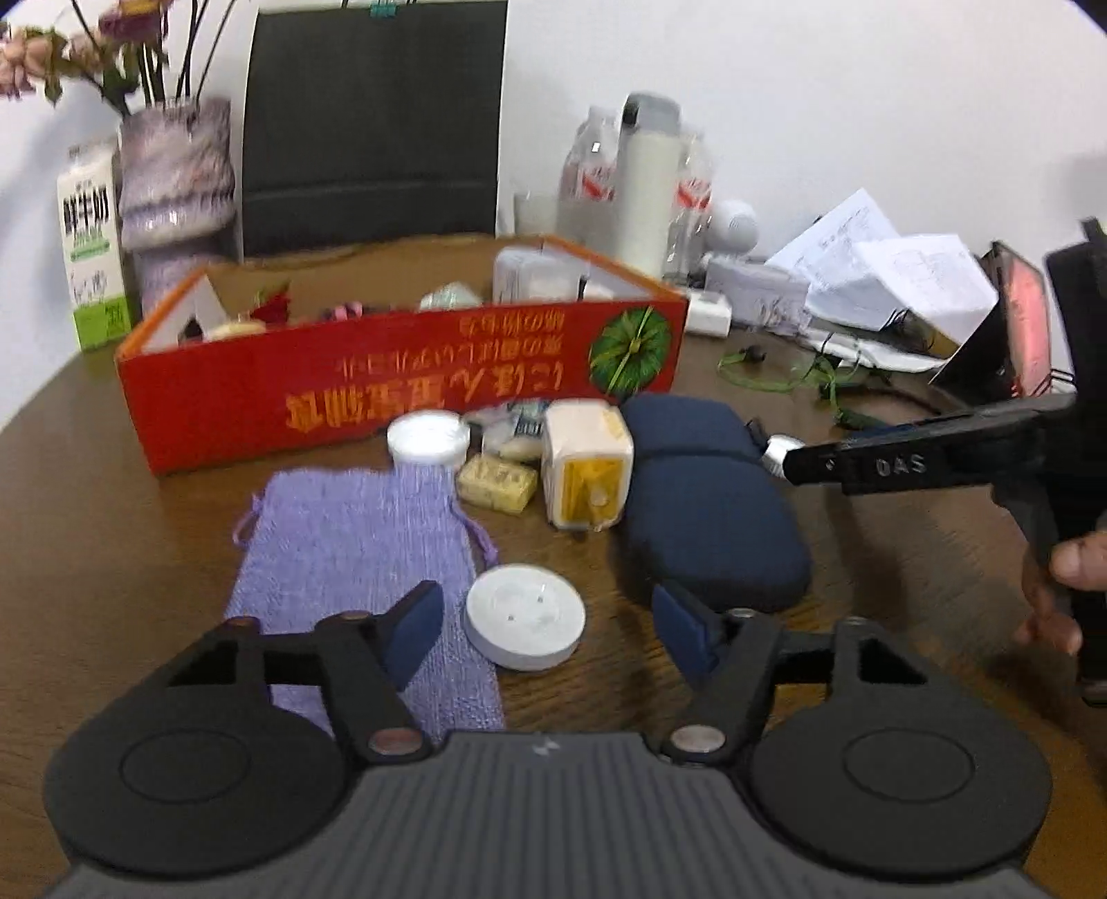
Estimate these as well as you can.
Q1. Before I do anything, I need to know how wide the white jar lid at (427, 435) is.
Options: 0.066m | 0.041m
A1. 0.041m

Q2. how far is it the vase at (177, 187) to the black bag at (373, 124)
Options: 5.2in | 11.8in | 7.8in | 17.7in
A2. 7.8in

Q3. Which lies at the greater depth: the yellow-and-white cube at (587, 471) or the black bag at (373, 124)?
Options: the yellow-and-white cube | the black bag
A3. the black bag

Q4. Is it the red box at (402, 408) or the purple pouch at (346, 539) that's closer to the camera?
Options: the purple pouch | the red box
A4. the purple pouch

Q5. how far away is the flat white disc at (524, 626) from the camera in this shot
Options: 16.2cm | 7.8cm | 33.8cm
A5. 16.2cm

